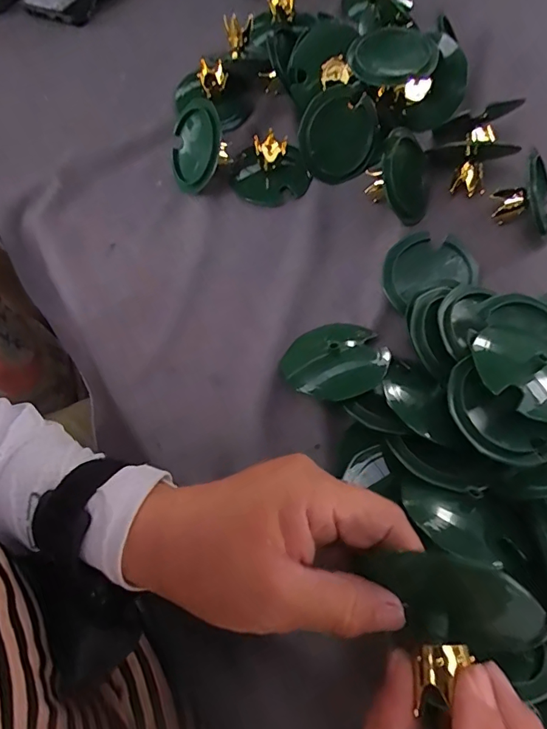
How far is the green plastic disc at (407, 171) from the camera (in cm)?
39.0
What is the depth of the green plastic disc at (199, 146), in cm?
40.7
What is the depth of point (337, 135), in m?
0.40
